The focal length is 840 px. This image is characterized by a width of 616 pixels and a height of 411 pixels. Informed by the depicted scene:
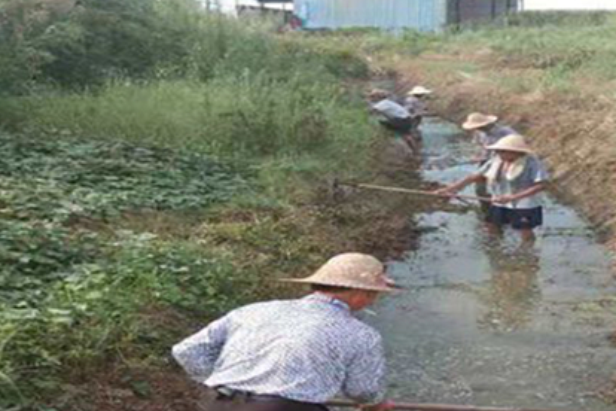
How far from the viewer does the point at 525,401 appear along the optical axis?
5360mm

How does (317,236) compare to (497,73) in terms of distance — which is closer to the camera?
(317,236)

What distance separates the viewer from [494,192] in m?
9.07

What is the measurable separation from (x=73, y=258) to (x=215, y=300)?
1.07 meters

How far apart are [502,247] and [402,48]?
24.3 m

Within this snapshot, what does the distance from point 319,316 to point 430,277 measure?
4534mm

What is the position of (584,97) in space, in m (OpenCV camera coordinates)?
(5.08, -1.99, 15.36)

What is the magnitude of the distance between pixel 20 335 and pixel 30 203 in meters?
3.01

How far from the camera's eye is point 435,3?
126ft

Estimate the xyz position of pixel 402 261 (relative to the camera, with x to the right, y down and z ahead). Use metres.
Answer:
(0.98, 0.58, 8.68)

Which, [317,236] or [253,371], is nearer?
[253,371]

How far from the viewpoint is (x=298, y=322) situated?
12.4 ft

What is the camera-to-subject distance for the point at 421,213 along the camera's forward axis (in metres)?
10.8

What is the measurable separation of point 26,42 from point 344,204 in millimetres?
6982

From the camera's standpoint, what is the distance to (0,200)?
286 inches

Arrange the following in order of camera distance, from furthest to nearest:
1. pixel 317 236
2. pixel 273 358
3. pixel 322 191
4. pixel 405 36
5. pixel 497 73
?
pixel 405 36 > pixel 497 73 > pixel 322 191 > pixel 317 236 > pixel 273 358

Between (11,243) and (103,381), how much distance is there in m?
1.79

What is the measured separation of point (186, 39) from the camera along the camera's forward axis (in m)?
17.6

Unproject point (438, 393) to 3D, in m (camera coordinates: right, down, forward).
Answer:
(0.87, 1.26, 5.55)

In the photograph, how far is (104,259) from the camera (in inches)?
246

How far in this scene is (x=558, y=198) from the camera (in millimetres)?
11524

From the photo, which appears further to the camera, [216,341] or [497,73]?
[497,73]

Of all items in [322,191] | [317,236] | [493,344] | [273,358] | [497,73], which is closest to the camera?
[273,358]
